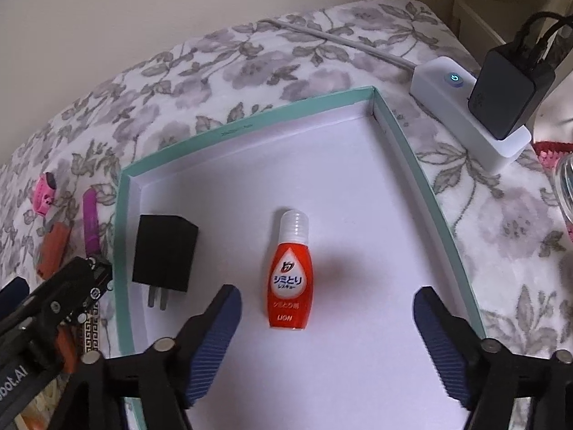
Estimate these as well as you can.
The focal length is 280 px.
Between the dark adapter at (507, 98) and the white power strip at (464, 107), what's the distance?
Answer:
About 2.0 inches
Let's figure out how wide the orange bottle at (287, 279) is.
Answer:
About 1.1 inches
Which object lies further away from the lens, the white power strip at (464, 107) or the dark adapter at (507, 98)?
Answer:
The white power strip
